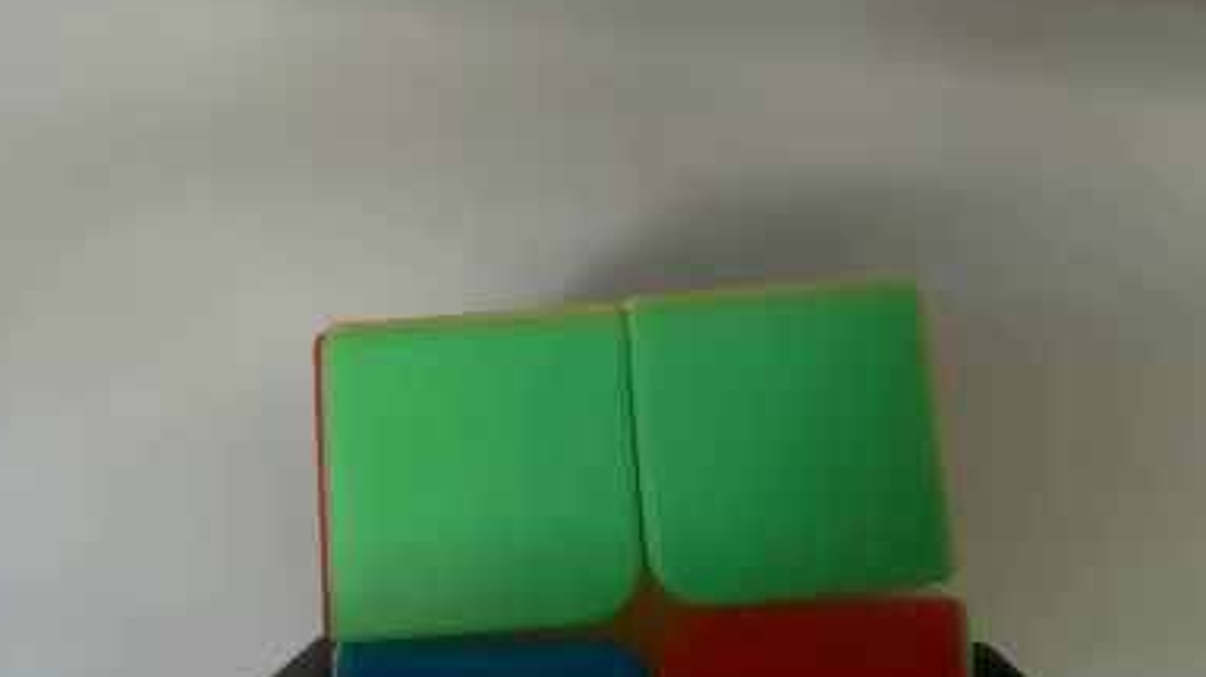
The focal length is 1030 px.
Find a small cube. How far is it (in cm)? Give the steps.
Pixel: (779, 373)
Opposite edges: (776, 290), (801, 597)
Apparent size = √((801 − 776)² + (597 − 290)²) = 308 px
True size ≈ 2.5 cm
Depth = focal length × true size / apparent size = 1030 × 2.5 / 308 = 8.4 cm
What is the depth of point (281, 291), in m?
0.163
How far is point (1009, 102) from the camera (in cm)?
18.0
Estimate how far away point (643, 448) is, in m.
0.083
